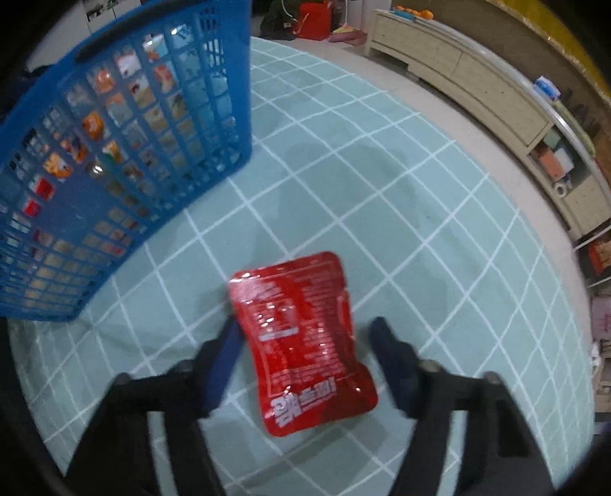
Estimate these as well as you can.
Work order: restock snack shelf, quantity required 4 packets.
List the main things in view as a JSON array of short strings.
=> ["red packet", "blue plastic basket", "colourful packaged items", "teal surface with white grid lines", "cream cabinet", "black gripper"]
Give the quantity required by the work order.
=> 4 packets
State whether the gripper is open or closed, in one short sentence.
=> The gripper is open.
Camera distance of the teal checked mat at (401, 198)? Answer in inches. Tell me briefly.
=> 6.4 in, roughly.
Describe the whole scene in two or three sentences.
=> A black gripper reaches over a pale teal surface with a grid of white lines, where a shiny red packet with white printing lies between its fingers. A blue plastic basket filled with colourful packaged items stands at the upper left. In the background there is a long, low cream cabinet with drawers and assorted items on and inside it.
